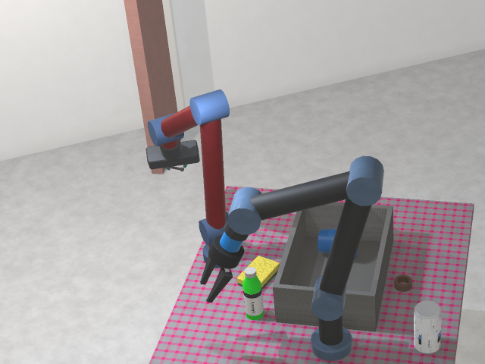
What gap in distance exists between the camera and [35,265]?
4.313m

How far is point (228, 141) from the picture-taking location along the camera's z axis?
4.943m

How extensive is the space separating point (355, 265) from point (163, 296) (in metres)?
1.282

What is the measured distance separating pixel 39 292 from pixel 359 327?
5.815 feet

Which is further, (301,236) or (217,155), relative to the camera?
(301,236)

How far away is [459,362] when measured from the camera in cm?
368.0

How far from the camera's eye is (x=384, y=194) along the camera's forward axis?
4505 mm

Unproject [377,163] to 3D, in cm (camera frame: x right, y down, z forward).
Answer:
(30.0, -4.1, 242.1)

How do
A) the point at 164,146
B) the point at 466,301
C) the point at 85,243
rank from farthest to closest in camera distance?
1. the point at 85,243
2. the point at 466,301
3. the point at 164,146

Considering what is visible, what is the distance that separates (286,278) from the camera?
2862 mm

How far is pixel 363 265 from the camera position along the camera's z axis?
2.979 m

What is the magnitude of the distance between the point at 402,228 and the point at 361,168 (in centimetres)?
75.3

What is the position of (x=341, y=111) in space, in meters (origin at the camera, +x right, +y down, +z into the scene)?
(0.462, -0.331, 5.075)

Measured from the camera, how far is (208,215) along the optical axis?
2946 mm

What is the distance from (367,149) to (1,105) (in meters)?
1.633

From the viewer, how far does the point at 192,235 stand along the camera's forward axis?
438.8 centimetres

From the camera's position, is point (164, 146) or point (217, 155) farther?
point (164, 146)
